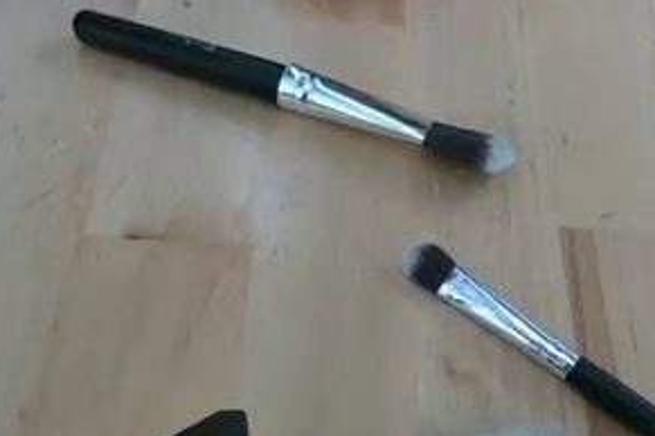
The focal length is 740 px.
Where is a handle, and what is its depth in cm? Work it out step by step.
Pixel: (178, 55)
Endpoints: (72, 22), (277, 83)
Apparent size = sqrt((277 - 72)**2 + (83 - 22)**2) = 214 px
Physical size ~ 6.5 cm
Depth = focal length * physical size / apparent size = 740 * 6.5 / 214 = 22.5 cm
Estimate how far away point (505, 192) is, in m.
0.220
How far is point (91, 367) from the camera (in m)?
0.175
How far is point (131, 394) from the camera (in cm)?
17.4
